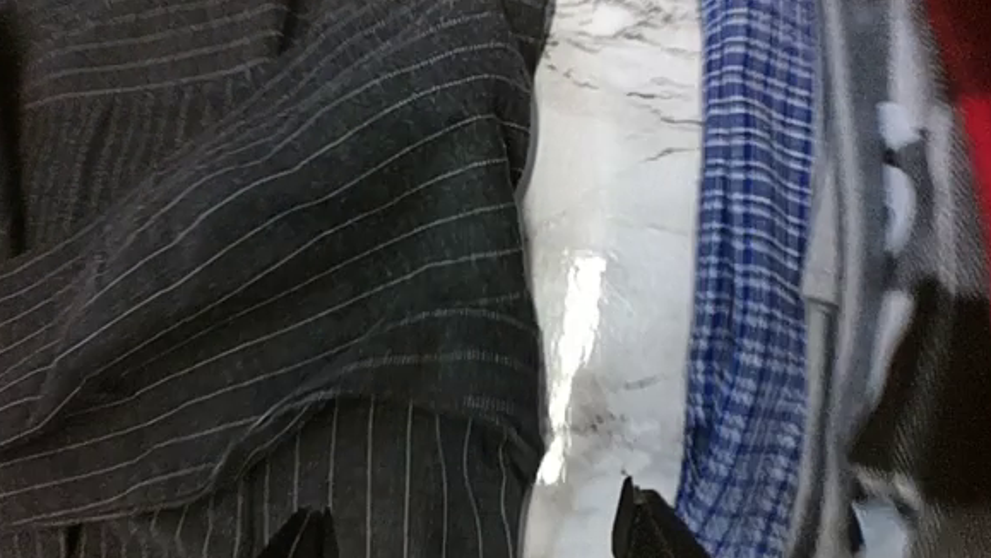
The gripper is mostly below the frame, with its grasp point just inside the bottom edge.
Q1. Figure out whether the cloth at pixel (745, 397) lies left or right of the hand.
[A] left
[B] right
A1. [B] right

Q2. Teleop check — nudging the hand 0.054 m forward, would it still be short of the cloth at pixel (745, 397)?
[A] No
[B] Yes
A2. [A] No

